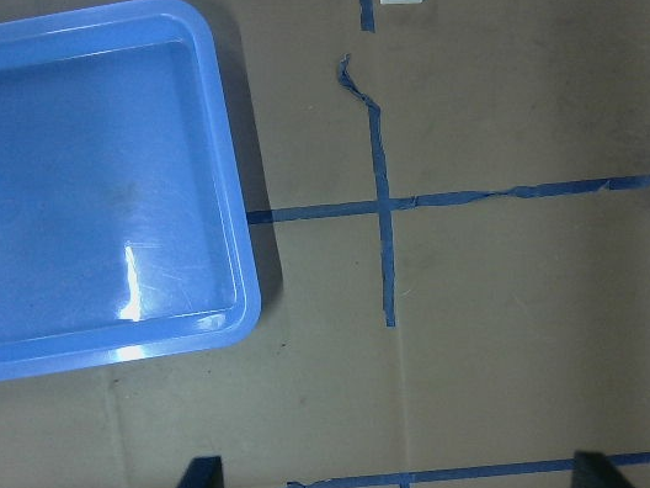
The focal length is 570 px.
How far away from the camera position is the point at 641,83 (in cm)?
43.8

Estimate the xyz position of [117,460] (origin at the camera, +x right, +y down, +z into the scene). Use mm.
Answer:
(-182, 190, 506)

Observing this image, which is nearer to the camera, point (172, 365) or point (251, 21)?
point (251, 21)

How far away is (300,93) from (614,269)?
291 millimetres

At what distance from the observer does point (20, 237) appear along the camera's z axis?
48.1 cm

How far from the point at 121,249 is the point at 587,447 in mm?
430

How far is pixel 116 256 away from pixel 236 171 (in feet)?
0.430

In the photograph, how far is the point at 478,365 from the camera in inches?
18.73

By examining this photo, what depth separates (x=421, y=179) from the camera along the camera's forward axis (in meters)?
0.457

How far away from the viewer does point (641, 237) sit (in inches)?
17.87

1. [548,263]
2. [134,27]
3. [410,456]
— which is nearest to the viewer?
[134,27]

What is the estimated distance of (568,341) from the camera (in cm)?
46.9

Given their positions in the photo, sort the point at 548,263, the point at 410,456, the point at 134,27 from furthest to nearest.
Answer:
the point at 410,456
the point at 548,263
the point at 134,27

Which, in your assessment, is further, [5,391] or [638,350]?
[5,391]

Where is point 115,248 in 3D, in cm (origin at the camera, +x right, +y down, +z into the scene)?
(-17.1, 0.4, 47.8)

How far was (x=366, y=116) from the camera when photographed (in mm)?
453

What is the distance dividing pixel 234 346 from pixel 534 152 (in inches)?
11.52

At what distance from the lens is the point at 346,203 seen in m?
0.463

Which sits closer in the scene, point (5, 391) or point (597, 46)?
point (597, 46)

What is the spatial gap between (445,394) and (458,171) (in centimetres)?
18.8

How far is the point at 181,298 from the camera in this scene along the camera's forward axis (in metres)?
0.481

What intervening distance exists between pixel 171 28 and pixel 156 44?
0.077ft

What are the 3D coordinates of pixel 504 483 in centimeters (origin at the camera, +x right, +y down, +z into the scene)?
(15.7, 21.0, 48.9)
